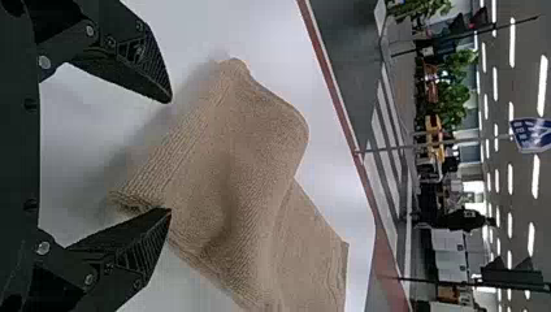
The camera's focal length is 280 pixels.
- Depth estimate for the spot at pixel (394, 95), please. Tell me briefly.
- 6.6 metres from the camera.
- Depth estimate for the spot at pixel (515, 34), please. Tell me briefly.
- 6.5 metres from the camera.
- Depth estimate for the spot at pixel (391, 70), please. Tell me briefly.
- 6.6 metres from the camera.
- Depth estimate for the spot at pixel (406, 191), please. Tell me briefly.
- 6.5 metres from the camera.
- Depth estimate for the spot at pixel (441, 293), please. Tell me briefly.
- 6.7 metres from the camera.
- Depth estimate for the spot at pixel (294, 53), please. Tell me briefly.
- 0.4 metres from the camera.
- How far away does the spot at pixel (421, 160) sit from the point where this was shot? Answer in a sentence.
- I'd say 7.9 metres.
